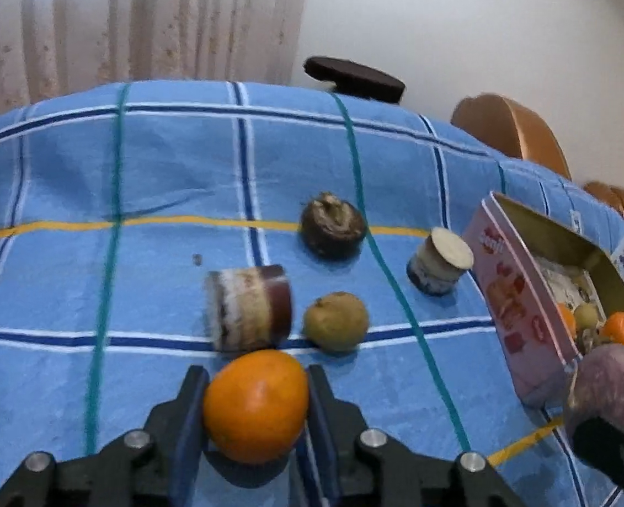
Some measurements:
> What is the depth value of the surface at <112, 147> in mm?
174
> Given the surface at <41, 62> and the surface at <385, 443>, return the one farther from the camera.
surface at <41, 62>
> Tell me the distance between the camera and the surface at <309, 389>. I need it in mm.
102
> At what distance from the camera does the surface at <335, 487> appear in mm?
64
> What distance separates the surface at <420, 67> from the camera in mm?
2052
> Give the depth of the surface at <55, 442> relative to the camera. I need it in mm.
81
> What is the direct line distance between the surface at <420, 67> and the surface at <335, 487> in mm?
2545
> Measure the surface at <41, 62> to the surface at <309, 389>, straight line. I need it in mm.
976
